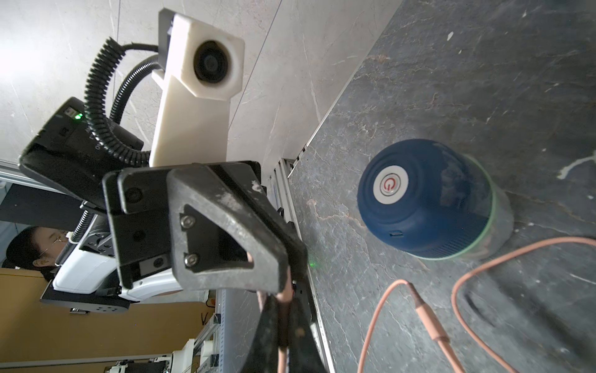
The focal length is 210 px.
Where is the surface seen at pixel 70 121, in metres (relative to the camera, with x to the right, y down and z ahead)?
(-0.156, -0.044, 0.150)

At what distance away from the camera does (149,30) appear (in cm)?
40.0

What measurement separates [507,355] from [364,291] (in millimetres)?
137

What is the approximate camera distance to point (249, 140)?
1.931ft

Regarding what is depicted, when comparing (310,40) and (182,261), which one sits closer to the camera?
(182,261)

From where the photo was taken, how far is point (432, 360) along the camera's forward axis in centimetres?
20.2

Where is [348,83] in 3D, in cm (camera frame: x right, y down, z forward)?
(12.9, -20.3, 43.8)

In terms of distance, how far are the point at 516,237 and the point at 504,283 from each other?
3.7 centimetres

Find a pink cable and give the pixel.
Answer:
(284, 298)

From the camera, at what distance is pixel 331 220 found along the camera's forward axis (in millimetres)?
374

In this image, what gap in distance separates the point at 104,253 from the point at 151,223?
0.547ft

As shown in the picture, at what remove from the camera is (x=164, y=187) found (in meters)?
0.112

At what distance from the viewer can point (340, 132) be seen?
1.354 feet

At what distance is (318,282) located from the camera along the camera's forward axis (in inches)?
14.28

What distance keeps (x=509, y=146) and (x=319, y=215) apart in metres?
0.271

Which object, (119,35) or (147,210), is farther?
(119,35)

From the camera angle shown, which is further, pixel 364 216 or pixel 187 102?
pixel 364 216

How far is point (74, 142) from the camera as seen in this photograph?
0.481ft
